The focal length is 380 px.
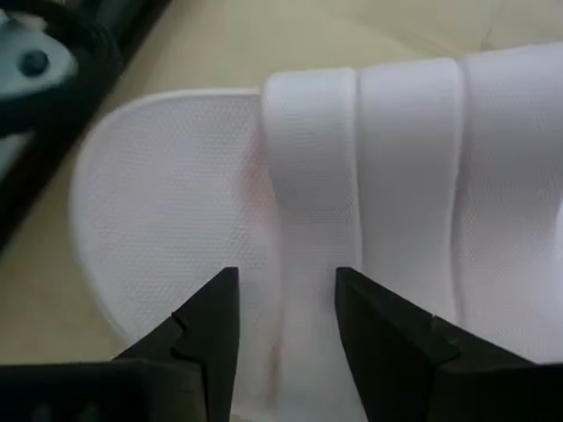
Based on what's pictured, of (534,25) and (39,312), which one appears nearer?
(39,312)

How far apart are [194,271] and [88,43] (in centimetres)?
7.6

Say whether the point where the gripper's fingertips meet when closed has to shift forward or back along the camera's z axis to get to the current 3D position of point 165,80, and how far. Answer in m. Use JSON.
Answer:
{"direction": "forward", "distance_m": 0.021}

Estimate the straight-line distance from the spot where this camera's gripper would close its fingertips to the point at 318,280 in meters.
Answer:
0.01

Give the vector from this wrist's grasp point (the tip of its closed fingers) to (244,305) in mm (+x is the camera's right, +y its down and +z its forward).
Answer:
(-13, 9, 8)

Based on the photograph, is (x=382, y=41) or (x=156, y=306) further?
(x=382, y=41)

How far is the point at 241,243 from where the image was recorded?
12.1cm

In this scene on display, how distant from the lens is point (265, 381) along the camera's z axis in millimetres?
115

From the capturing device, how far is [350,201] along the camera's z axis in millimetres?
116

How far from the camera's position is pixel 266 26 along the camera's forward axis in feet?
0.45

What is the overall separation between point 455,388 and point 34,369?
0.177 ft

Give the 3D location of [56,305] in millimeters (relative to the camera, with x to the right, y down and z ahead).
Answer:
(-73, 31, 118)

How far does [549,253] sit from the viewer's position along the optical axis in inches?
4.92

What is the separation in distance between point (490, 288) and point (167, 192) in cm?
10.7

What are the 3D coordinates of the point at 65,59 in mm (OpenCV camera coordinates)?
(-64, -45, 108)

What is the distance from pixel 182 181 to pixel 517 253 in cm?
10.9

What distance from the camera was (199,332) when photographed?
0.07 meters

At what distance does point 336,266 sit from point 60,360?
3.65 inches

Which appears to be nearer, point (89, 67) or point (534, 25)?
point (89, 67)

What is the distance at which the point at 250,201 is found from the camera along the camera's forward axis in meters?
0.12

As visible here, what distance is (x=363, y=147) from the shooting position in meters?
0.11

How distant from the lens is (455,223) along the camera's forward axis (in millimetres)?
122

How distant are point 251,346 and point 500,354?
0.234ft

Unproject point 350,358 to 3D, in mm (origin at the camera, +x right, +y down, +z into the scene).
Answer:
(17, 37, 95)

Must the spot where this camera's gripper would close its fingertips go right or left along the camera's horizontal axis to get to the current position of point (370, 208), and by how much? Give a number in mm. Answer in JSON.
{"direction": "right", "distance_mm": 25}
